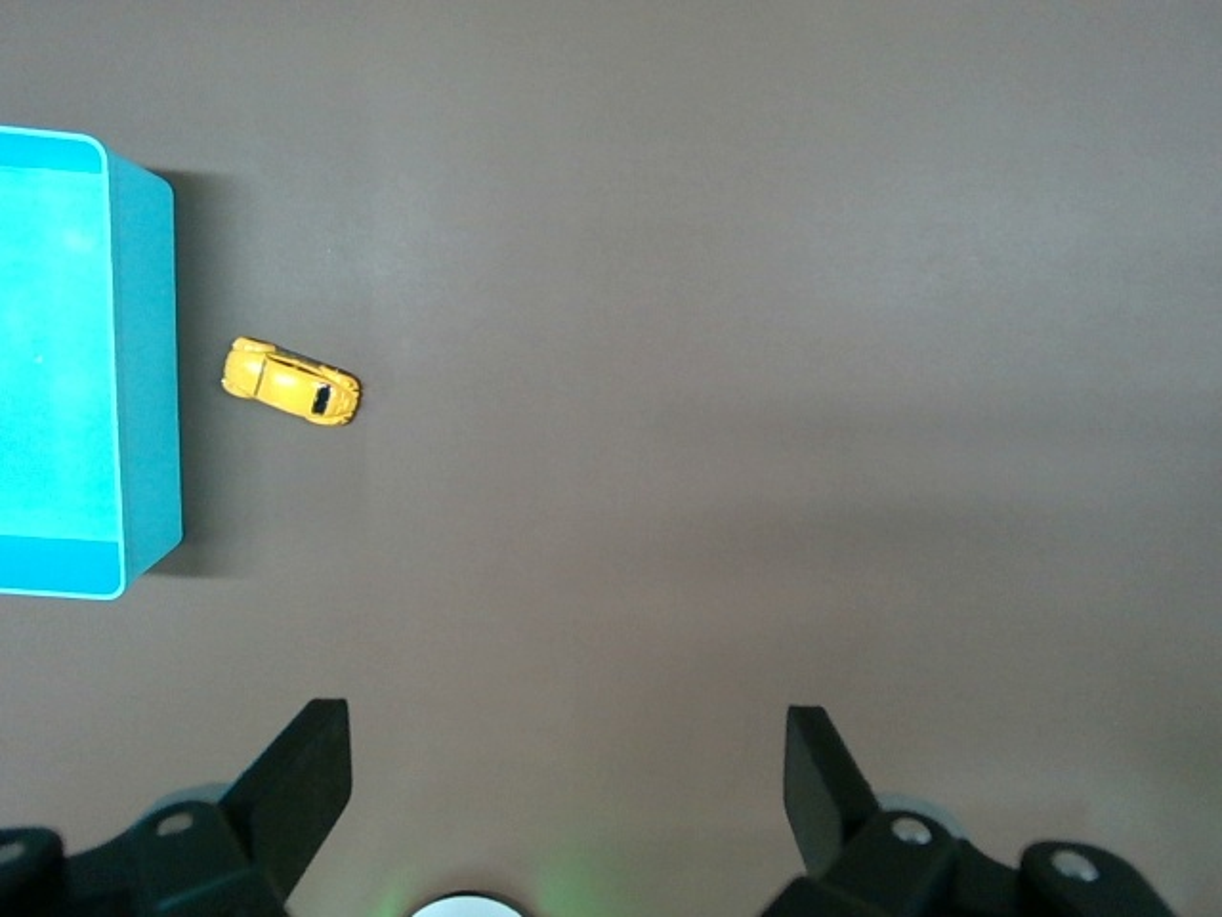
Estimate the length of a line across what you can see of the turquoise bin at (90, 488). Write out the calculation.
Actual size ≈ 32.4 cm
Opposite edges: (90, 138), (90, 597)
Size in pixels = 597 - 138 = 459 px
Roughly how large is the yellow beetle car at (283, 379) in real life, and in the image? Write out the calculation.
Actual size ≈ 10.7 cm
Opposite edges: (226, 360), (357, 405)
Size in pixels = √((357 - 226)² + (405 - 360)²) = 139 px
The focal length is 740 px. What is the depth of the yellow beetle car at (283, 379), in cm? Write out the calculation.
Depth = focal length × actual size / size in pixels = 740 × 10.7 / 139 = 57.0 cm
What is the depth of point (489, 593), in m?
0.659
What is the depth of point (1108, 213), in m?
0.628
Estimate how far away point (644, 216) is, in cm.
60.7
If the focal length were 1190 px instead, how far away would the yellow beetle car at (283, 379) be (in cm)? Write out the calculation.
Depth = focal length × actual size / size in pixels = 1190 × 10.7 / 139 = 91.6 cm
